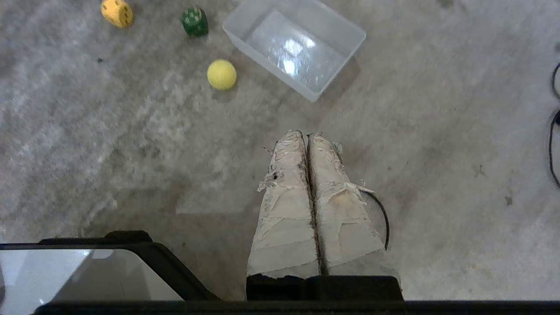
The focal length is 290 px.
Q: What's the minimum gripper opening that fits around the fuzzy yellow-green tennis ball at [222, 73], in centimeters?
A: roughly 6.4cm
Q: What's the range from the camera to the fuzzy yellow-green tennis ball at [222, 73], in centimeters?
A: Approximately 61.2cm.
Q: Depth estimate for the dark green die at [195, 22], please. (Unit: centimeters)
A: The depth is 64.7cm.
